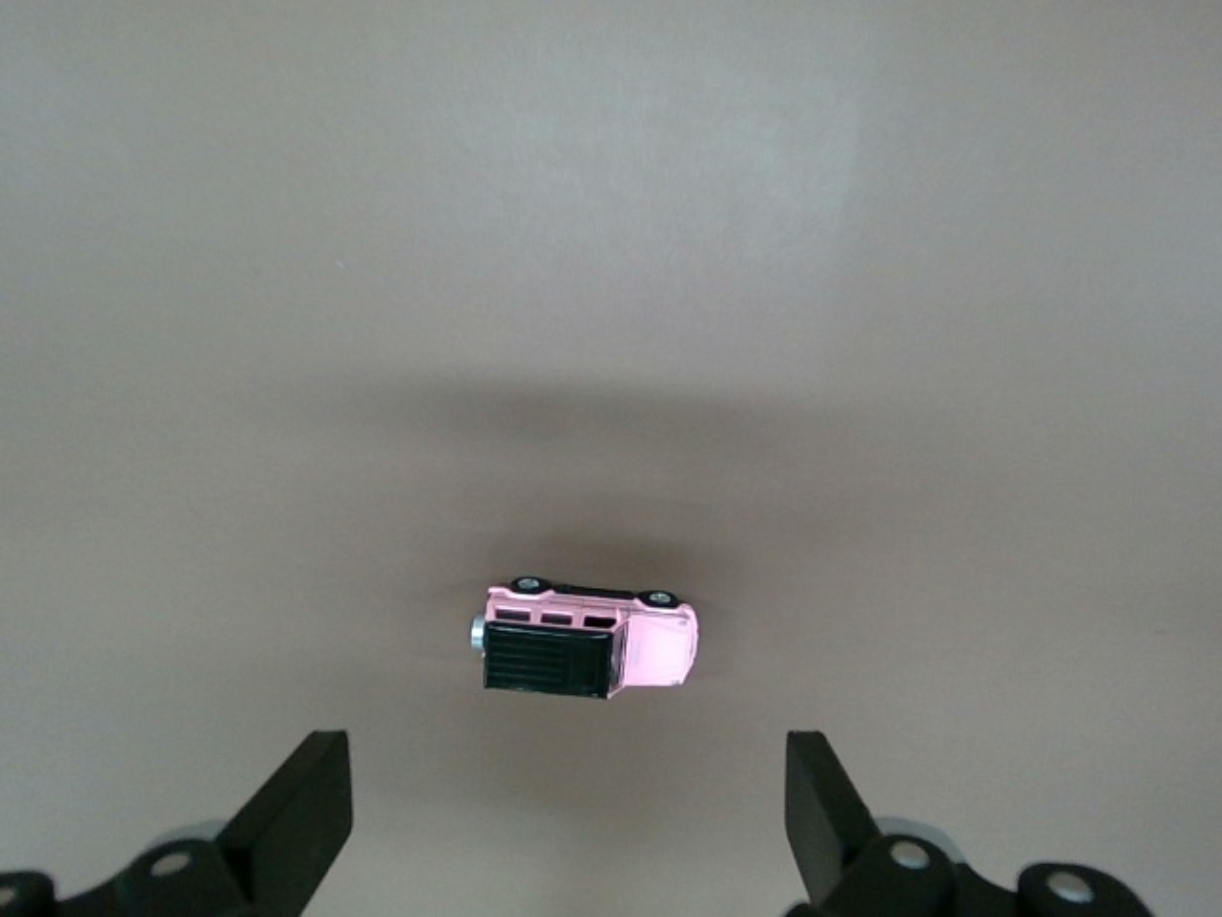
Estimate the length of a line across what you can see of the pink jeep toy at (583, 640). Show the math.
Physical size ≈ 6.3 cm
Opposite edges: (578, 695), (589, 588)
Size in pixels = √((589 − 578)² + (695 − 588)²) = 108 px
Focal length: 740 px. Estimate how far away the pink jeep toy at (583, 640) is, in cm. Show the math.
Depth = focal length × physical size / size in pixels = 740 × 6.3 / 108 = 43.2 cm
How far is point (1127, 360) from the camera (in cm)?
41.8
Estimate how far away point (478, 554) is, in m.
0.457
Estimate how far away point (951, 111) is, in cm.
38.6
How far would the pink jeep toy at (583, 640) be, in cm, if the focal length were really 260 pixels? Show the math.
Depth = focal length × physical size / size in pixels = 260 × 6.3 / 108 = 15.2 cm
